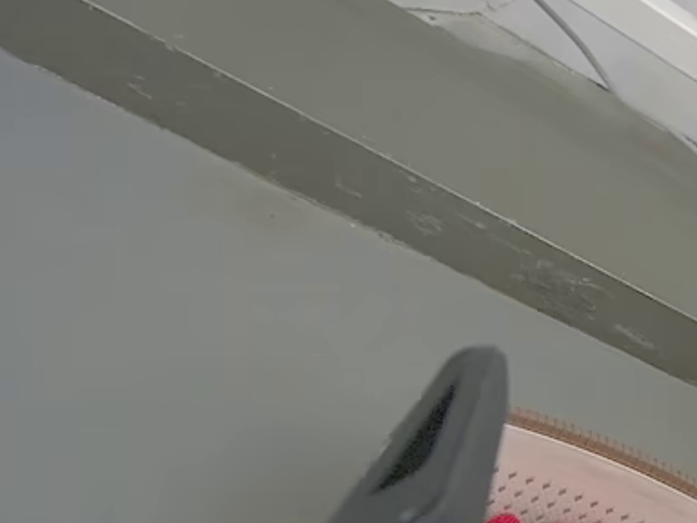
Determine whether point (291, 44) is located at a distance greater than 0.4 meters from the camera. yes
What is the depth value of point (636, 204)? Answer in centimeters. Around 87.3 centimeters.
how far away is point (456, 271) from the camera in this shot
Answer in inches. Somewhere near 32.0 inches.
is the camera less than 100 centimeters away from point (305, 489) yes
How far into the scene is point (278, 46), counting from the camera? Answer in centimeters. I'd say 82.0 centimeters.
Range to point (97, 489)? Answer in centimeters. It's 58.0 centimeters away.
